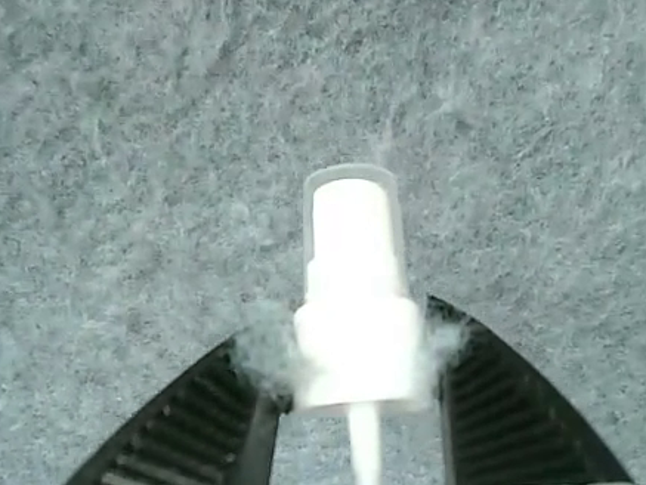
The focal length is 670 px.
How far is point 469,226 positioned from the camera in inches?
8.19

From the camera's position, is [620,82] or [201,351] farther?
[201,351]

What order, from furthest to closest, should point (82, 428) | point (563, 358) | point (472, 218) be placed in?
point (82, 428)
point (563, 358)
point (472, 218)

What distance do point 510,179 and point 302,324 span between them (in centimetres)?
11.3

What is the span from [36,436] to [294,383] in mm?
186

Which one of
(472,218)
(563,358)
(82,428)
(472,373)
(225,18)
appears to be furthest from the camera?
(82,428)

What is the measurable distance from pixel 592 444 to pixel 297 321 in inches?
1.93

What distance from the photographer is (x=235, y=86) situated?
0.193 metres

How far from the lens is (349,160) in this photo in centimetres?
20.1

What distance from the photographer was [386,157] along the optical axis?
200 millimetres

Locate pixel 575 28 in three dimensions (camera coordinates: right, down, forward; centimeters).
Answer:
(7.0, -5.9, 18.0)

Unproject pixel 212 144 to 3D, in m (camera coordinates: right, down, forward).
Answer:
(-0.033, -0.030, 0.201)

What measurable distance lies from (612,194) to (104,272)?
16.4 centimetres

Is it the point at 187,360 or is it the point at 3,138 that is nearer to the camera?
the point at 3,138

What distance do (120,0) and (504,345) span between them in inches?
5.62

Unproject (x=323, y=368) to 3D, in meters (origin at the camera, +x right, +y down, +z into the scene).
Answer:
(0.000, 0.020, 0.105)

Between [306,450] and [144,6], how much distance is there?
16.4cm

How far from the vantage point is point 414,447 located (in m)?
0.248

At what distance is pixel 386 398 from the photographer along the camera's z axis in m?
0.101

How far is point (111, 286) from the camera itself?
226mm

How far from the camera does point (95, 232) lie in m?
0.217

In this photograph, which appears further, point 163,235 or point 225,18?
point 163,235

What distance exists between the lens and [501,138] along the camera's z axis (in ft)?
0.640
